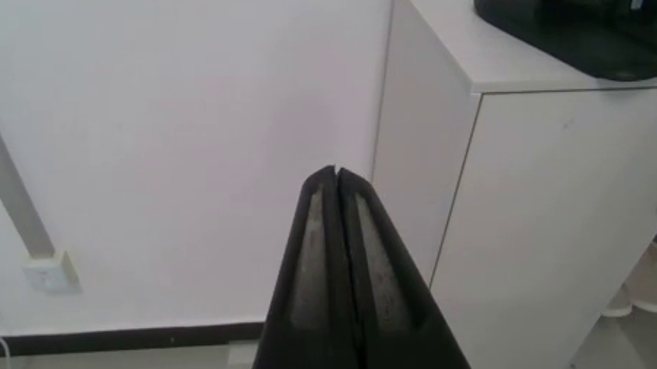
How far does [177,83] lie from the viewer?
0.570 m

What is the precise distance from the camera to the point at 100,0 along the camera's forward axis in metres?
0.502

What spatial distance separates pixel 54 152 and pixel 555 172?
57.9cm

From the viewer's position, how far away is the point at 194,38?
543 millimetres

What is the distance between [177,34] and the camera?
0.536 m

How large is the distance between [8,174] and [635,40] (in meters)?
0.698

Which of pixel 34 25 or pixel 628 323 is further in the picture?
pixel 628 323

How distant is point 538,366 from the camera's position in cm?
63.2

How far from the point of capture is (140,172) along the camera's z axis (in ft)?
2.085

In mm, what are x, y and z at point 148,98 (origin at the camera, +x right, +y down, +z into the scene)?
(-224, -106, 576)

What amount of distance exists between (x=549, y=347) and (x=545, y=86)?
0.388 m

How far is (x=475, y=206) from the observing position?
0.411 meters

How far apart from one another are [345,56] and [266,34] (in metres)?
0.098

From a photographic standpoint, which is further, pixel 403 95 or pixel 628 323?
pixel 628 323

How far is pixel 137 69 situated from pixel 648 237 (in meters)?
0.575

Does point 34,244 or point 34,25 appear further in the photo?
point 34,244

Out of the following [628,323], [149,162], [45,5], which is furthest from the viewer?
[628,323]

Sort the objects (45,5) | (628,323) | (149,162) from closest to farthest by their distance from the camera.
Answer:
(45,5) < (149,162) < (628,323)

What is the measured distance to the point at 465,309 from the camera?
0.513m

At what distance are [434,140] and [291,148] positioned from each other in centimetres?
26.1

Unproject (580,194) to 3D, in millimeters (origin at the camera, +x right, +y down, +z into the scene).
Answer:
(217, 9, 425)

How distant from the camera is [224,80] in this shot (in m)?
0.578

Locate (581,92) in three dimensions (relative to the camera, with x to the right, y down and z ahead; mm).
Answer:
(182, -66, 357)
